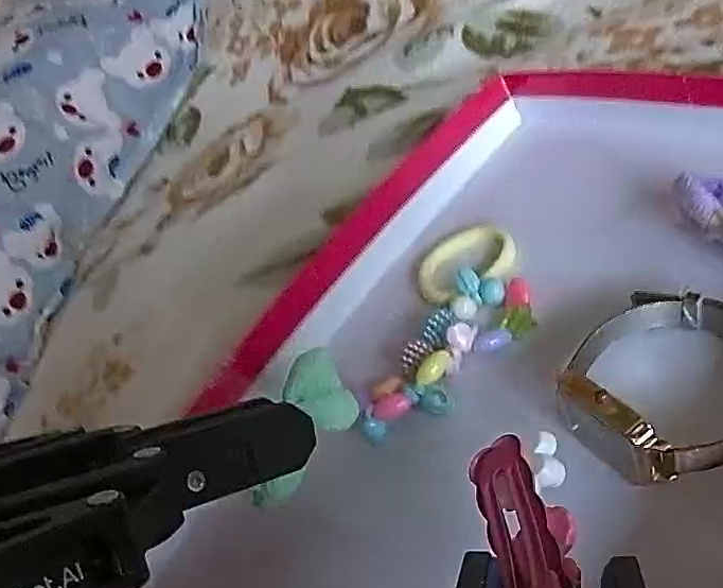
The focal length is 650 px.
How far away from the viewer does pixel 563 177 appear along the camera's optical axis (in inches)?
10.25

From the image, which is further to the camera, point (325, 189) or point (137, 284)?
point (137, 284)

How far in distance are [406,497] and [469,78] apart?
29.0 centimetres

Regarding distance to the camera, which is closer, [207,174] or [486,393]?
[486,393]

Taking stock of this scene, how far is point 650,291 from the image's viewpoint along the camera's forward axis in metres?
0.20

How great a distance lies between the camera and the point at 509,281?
234 mm

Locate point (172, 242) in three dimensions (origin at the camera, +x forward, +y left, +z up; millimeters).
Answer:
(503, 151, 44)

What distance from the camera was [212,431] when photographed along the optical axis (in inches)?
6.32

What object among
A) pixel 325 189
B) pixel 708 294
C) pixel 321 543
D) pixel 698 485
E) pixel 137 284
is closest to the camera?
pixel 698 485

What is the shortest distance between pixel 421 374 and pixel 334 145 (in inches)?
10.12

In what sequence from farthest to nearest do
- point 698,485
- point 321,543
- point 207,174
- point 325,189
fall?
point 207,174
point 325,189
point 321,543
point 698,485

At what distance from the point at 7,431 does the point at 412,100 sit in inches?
17.44

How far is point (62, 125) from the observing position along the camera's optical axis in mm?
614

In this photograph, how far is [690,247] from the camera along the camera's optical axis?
0.648 feet

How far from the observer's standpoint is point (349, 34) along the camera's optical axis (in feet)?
1.74

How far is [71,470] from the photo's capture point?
0.17 meters

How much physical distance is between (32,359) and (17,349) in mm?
19

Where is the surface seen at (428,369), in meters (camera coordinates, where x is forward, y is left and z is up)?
(0.211, -0.022, -0.025)

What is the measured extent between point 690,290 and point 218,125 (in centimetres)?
53.2

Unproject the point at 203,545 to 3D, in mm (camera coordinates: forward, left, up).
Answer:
(233, 65, -91)

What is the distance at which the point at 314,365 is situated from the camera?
19.8 cm

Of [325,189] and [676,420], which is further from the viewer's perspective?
[325,189]

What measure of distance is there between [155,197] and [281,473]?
1.710 ft
